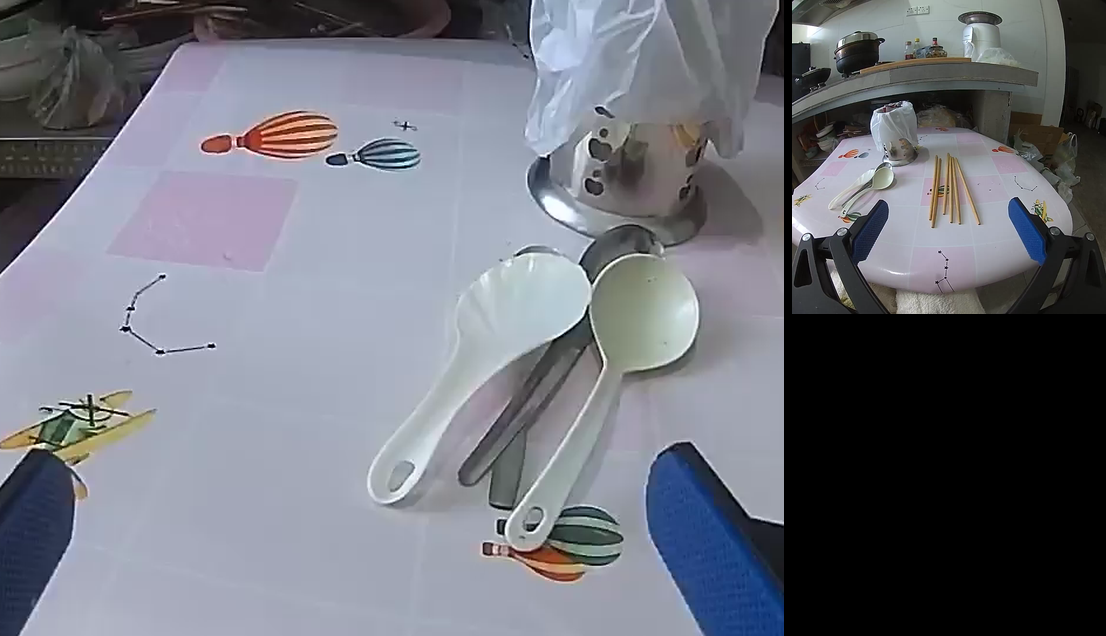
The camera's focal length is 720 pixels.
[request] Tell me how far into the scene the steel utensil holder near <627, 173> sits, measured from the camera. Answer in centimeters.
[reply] 39.6
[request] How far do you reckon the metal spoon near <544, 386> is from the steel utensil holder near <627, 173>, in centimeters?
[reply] 15.2
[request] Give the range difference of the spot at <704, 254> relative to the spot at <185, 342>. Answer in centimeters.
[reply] 6.8
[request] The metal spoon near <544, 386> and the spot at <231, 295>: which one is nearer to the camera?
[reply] metal spoon near <544, 386>
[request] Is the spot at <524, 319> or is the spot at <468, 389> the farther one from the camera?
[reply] spot at <524, 319>
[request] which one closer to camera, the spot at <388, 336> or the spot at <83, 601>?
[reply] spot at <83, 601>
